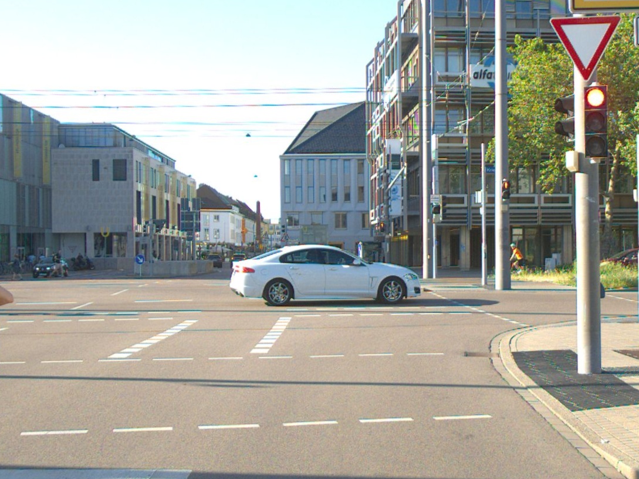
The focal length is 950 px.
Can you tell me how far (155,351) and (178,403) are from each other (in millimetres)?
4541

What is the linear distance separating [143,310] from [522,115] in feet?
133

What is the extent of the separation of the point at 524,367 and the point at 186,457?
6134mm

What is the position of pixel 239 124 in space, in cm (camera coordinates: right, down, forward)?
(-287, -396, 3436)

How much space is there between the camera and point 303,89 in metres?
34.2

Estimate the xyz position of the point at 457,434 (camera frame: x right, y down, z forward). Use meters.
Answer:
(1.12, 1.51, 7.64)

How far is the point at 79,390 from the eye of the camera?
1002 cm

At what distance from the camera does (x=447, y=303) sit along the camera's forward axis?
2392 cm

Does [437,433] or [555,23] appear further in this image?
[555,23]

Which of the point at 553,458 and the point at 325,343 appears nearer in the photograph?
the point at 553,458

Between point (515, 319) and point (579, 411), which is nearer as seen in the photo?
point (579, 411)

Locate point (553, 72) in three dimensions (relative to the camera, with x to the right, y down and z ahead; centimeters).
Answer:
(1417, -968, 5673)

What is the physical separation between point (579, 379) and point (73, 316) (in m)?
13.2

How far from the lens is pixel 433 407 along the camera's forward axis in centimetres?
895

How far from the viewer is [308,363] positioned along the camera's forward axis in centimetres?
1228

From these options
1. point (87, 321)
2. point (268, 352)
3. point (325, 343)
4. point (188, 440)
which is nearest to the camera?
point (188, 440)

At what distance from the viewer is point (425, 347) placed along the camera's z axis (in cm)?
1415

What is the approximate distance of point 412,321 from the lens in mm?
18835

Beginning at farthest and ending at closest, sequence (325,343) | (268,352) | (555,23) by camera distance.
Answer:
(325,343)
(268,352)
(555,23)

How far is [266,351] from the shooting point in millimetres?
13588

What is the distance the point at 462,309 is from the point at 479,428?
14060 millimetres

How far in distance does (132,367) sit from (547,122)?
5345 cm

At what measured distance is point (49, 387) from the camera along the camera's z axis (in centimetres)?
1019
